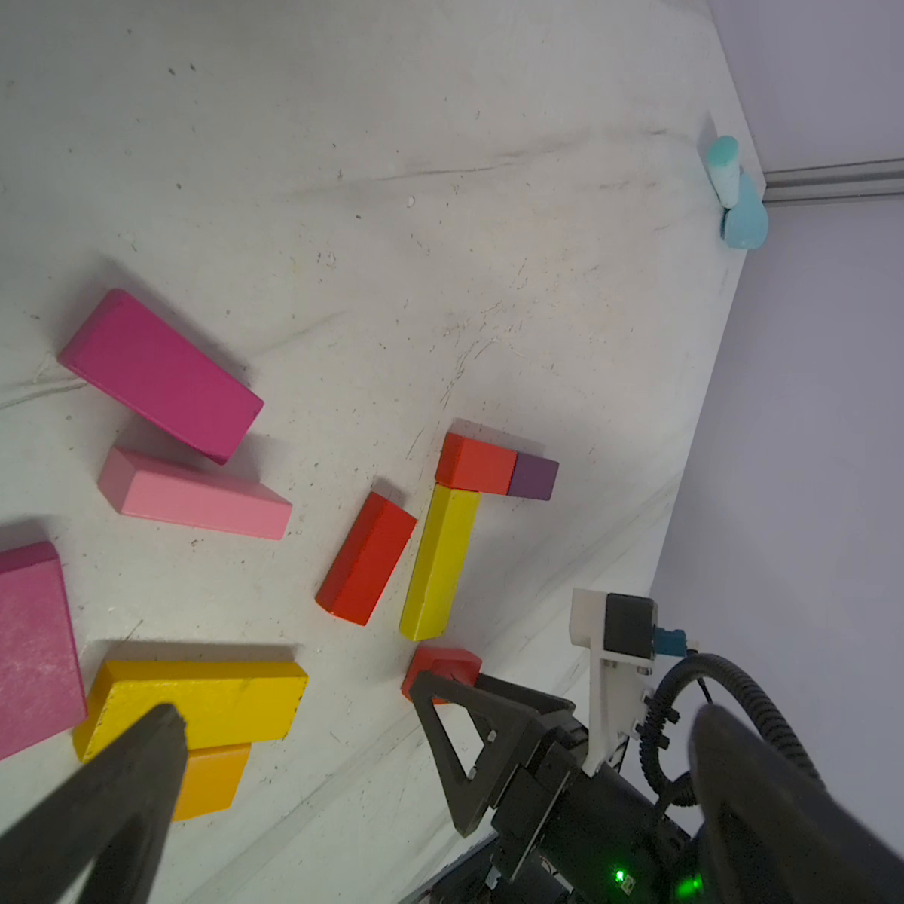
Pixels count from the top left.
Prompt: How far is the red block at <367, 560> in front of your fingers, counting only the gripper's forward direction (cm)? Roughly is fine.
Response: roughly 15 centimeters

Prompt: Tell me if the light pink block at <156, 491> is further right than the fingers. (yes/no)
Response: no

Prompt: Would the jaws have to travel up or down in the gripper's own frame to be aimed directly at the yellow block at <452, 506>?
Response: down

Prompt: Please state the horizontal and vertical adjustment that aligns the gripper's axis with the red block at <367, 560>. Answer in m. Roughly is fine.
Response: left by 0.04 meters, down by 0.08 meters

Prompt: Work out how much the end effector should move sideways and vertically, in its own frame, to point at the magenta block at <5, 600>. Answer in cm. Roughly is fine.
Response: left by 13 centimeters, down by 2 centimeters

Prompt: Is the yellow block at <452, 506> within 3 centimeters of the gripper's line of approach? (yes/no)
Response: no

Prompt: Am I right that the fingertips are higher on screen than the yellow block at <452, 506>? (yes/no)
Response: no

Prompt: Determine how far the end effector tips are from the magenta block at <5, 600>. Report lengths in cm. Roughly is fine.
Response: roughly 15 centimeters

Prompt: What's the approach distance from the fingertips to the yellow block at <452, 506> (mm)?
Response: roughly 194 millimeters

